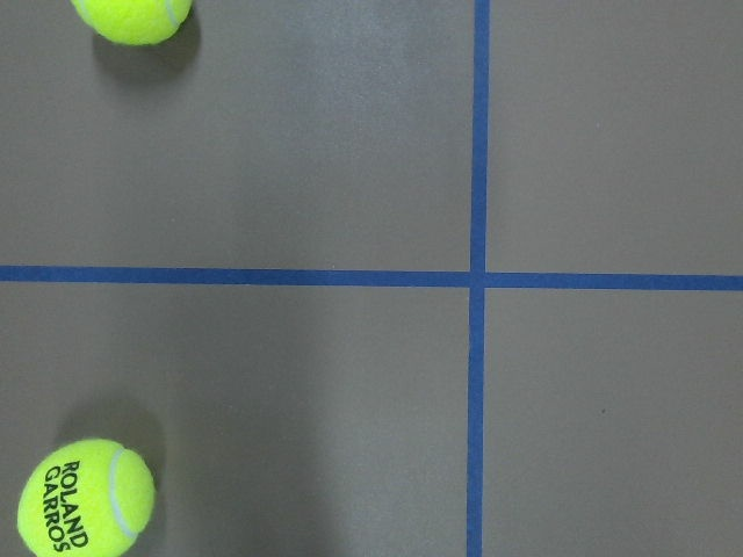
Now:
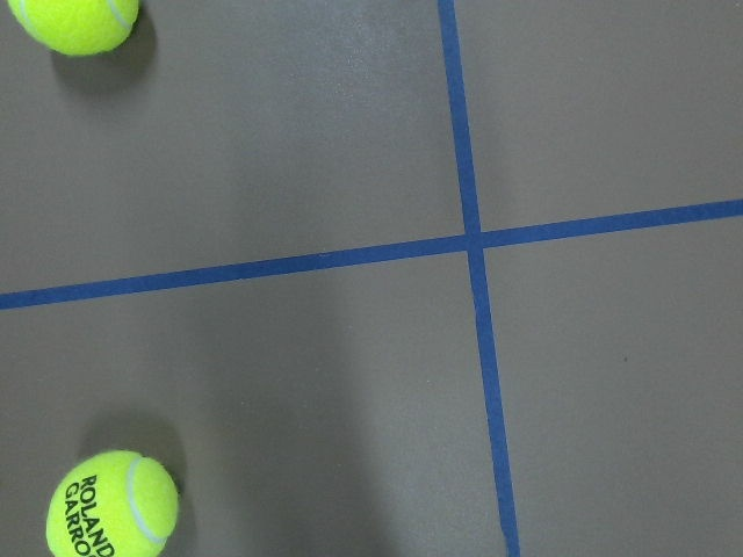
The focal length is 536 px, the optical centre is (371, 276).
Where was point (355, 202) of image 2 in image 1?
[370, 226]
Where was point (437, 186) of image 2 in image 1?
[449, 222]
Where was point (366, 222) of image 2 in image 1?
[377, 246]
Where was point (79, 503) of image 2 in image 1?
[59, 487]
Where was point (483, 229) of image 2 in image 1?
[487, 269]
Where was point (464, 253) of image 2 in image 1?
[467, 290]
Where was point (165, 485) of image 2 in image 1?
[144, 480]
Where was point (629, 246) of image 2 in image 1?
[621, 305]
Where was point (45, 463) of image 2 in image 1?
[20, 442]
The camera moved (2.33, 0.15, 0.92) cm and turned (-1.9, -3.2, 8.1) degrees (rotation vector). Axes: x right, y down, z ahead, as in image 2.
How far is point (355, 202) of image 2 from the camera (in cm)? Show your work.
In image 1: (370, 226)
Lens distortion: small
Without the rotation = (370, 226) rotated by (1.9, 3.2, -8.1) degrees = (392, 207)
Shift in x = 392 - 355 = 37 px
Pixels from centre = 392 - 371 = 21 px
Depth = (focal length * move right - pixels from centre * move ahead) / shift = (536 * 2.33 - 21 * 0.92) / 37 = (1248.88 - 19.32) / 37 = 1229.56 / 37 = 33.2 cm
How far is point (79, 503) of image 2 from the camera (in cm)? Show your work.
In image 1: (59, 487)
Lens distortion: small
Without the rotation = (59, 487) rotated by (1.9, 3.2, -8.1) degrees = (131, 499)
Shift in x = 131 - 79 = 52 px
Pixels from centre = 131 - 371 = -240 px
Depth = (focal length * move right - pixels from centre * move ahead) / shift = (536 * 2.33 - (-240) * 0.92) / 52 = (1248.88 - (-220.8)) / 52 = 1469.68 / 52 = 28.3 cm
